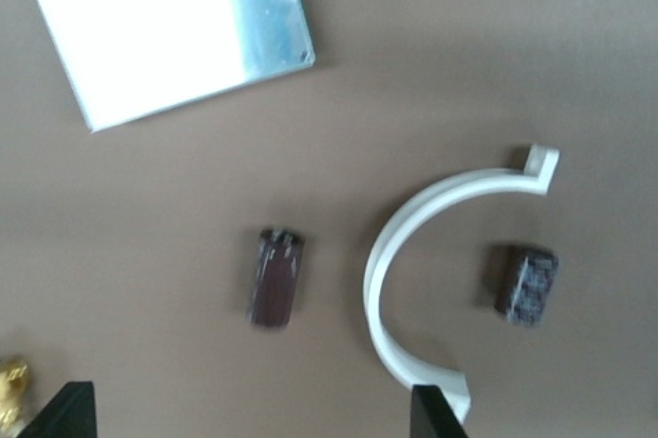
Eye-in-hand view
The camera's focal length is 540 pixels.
Q1. Reading the scene right to left like a line of text, which comes first, the white curved clip or the dark brown electrolytic capacitor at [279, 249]?
A1. The white curved clip.

Q2. From the camera's view, would pushing the white curved clip on its left side make it slide toward the dark brown electrolytic capacitor?
A2. No.

